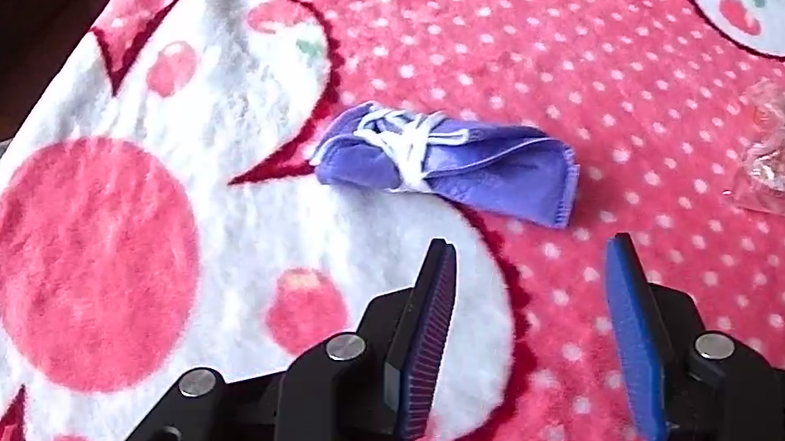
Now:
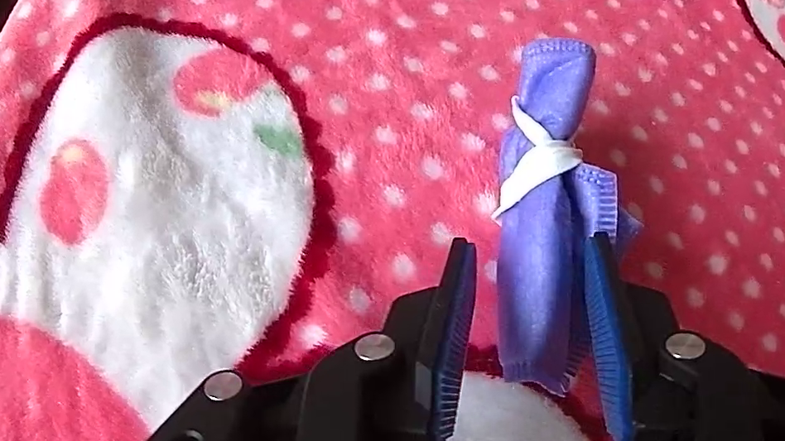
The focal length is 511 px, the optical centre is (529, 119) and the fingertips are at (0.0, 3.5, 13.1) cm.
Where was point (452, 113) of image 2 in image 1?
[426, 42]
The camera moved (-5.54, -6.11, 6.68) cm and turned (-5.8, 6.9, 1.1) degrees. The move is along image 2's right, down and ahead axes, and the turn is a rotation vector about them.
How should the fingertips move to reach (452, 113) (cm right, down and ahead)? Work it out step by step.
In image 1: (426, 42)
Lens distortion: small
With the camera's turn undone = (426, 42) rotated by (5.8, -6.9, -1.1) degrees = (355, -13)
Parallax in y = -13 - 113 = -126 px
Pixels from centre = -13 - 119 = -132 px
Depth = (focal length * move down - pixels from centre * move ahead) / parallax = (511 * (-6.11) - (-132) * 6.68) / (-126) = (-3122.21 - (-881.76)) / (-126) = -2240.45 / (-126) = 17.8 cm
Right of the camera = (x - centre x) * depth / focal length = (452 - 529) * 17.8 / 511 = -2.7 cm
Down from the camera = (y - centre y) * depth / focal length = (113 - 119) * 17.8 / 511 = -0.2 cm
From the fingertips = (right, down, depth) - fingertips = (-2.7, -0.2, 17.8) - (0.0, 3.5, 13.1) = (-2.7, -3.7, 4.7) cm
Would closing now pinch that exact spot? no
